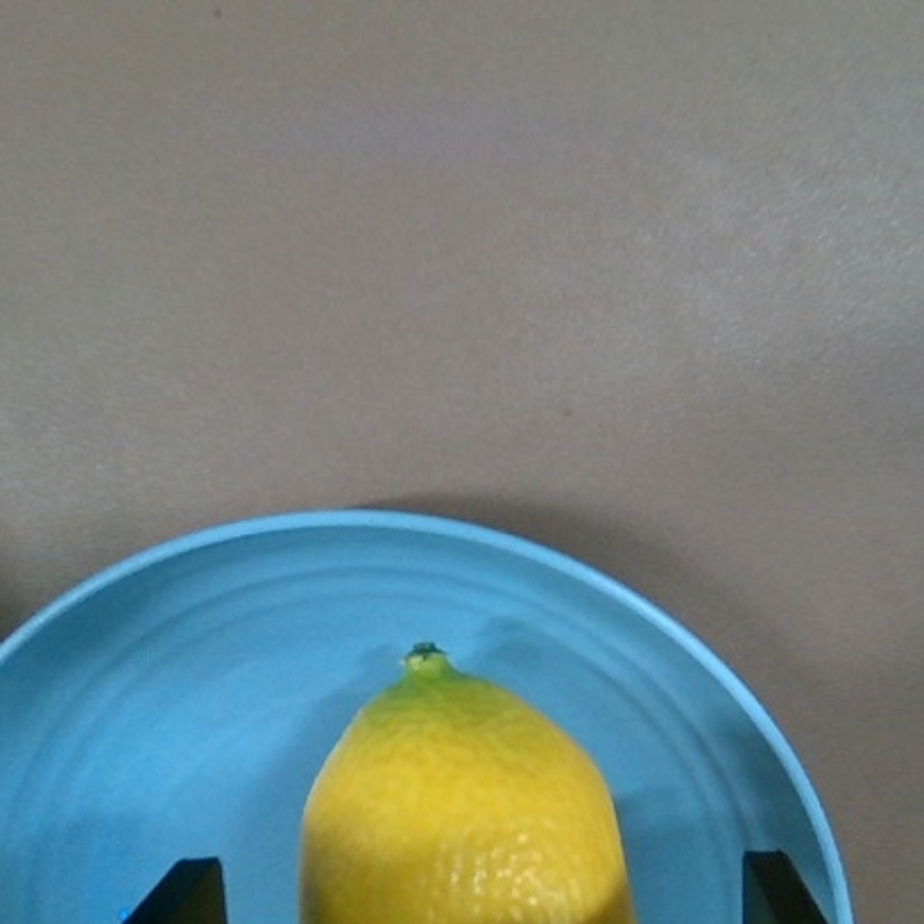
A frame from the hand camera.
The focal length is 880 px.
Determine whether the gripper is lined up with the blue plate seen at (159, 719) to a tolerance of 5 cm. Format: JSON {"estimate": false}
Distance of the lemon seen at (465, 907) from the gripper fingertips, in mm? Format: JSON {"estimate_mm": 37}
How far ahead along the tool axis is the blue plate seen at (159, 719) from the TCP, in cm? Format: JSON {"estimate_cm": 1.6}
